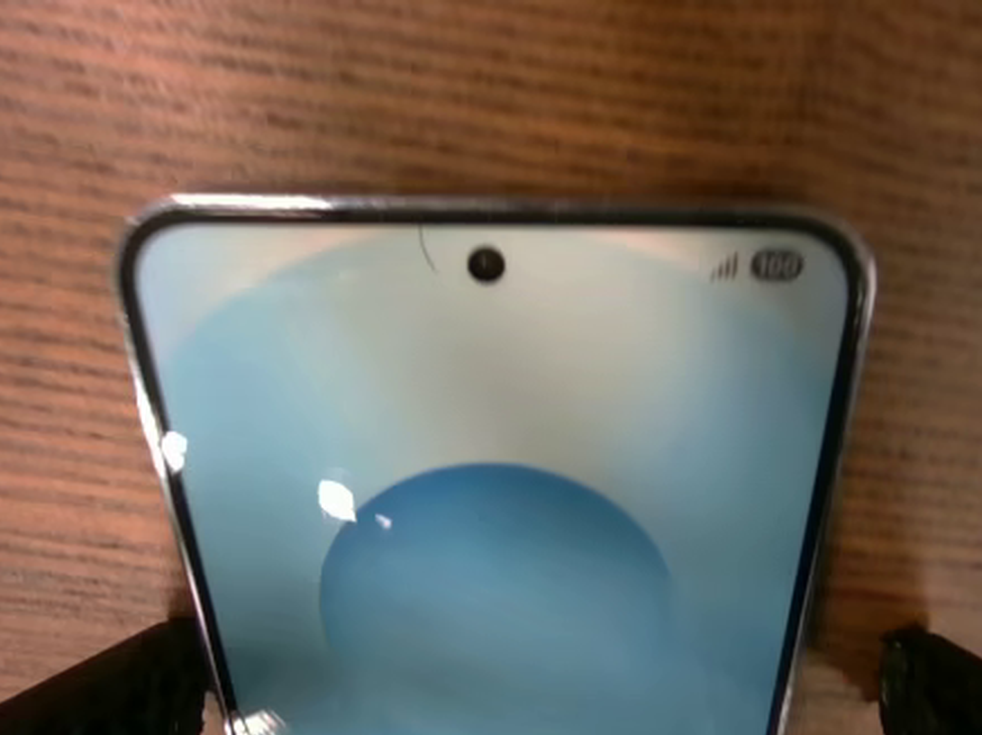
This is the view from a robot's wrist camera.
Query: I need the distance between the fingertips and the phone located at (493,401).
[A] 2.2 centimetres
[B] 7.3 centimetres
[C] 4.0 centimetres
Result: [C] 4.0 centimetres
